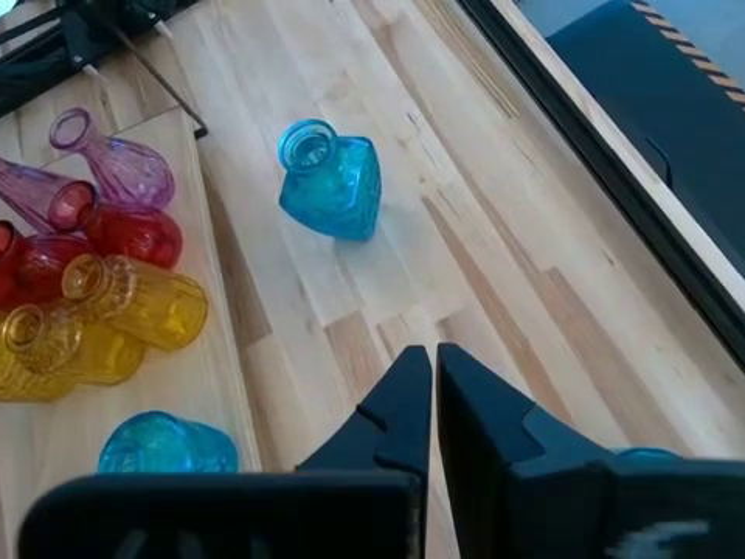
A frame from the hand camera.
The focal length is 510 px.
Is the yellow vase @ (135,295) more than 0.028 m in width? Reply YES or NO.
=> YES
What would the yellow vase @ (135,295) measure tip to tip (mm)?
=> approximately 110 mm
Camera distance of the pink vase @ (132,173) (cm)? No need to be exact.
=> approximately 44 cm
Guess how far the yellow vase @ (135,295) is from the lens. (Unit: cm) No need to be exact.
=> approximately 36 cm
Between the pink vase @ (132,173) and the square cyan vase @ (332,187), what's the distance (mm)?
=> approximately 191 mm
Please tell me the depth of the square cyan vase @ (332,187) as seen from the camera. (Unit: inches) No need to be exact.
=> approximately 15 in
